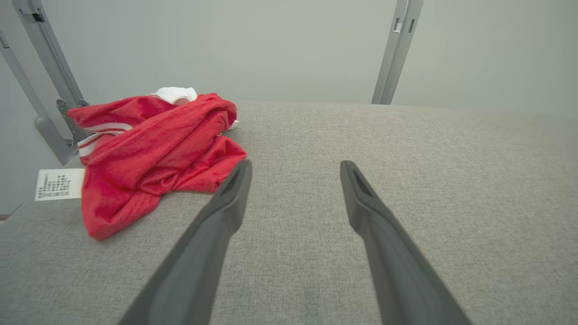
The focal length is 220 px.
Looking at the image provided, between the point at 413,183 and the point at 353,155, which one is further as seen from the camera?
the point at 353,155

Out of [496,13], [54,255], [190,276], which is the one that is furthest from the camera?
[496,13]

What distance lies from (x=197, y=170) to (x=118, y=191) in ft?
0.232

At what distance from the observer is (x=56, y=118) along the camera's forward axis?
70.4cm

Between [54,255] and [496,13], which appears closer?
[54,255]

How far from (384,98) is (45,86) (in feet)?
3.633

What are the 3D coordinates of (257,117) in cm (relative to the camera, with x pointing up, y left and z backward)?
(6.2, 5.2, -36.4)

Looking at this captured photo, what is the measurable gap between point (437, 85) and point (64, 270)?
92.9 cm

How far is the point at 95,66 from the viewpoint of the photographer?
2.162ft

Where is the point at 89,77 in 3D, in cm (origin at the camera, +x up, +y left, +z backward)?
(24.7, 64.1, -67.9)

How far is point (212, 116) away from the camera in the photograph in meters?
0.232

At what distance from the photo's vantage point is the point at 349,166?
0.097 metres

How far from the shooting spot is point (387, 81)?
710 millimetres

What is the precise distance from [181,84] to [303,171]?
0.621 m

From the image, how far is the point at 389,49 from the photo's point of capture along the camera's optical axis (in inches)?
25.70

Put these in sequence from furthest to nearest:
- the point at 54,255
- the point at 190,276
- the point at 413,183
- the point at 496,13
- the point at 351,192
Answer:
the point at 496,13, the point at 413,183, the point at 54,255, the point at 351,192, the point at 190,276

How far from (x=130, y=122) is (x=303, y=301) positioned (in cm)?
24.9

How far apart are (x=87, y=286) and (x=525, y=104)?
1199mm

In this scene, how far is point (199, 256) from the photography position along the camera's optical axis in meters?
0.064

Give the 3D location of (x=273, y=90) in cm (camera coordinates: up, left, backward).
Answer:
(21.0, 5.0, -71.8)

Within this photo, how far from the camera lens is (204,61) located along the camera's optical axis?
26.05 inches

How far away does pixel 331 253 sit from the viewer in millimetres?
182
